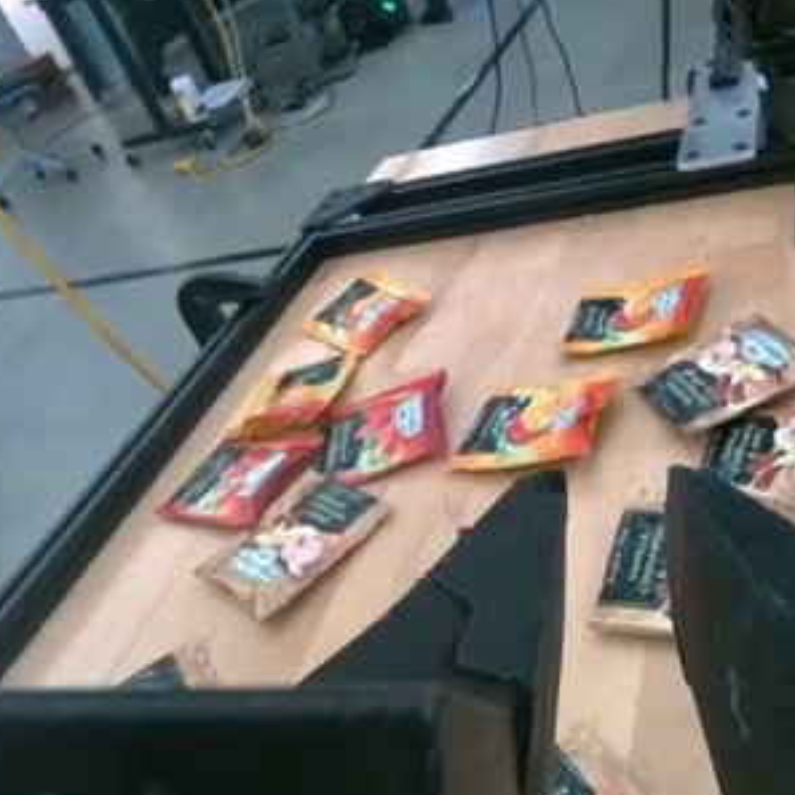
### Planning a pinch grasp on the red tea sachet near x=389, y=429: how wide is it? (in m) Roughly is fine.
Approx. 0.07 m

